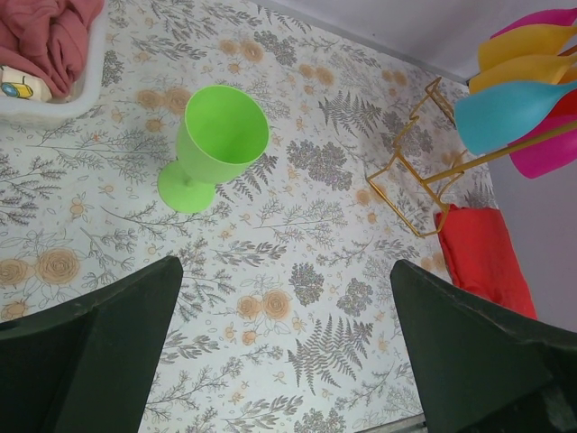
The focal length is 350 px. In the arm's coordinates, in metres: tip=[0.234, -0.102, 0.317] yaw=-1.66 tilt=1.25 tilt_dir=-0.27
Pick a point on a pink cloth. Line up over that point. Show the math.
Pink cloth: at (42, 32)
Spot straight below the gripper: (157, 313)
Gap right in the image: about -0.148 m
Gap up in the image: about 0.236 m
Image right, in the arm's axes = (cos(yaw), sin(yaw)) = (cos(-1.66), sin(-1.66)) = (-0.089, -0.996)
Image up, in the arm's axes = (-sin(yaw), cos(yaw)) = (0.996, -0.089)
Move = gap right * image right + gap up * image up = -0.148 * (-0.089, -0.996) + 0.236 * (0.996, -0.089) = (0.248, 0.126) m
New position = tip + move = (0.234, -0.102) + (0.248, 0.126) = (0.482, 0.024) m
Distance to move = sqrt(0.248^2 + 0.126^2) = 0.278 m
Lined up already (within 0.02 m)? 0.278 >= 0.02, so no
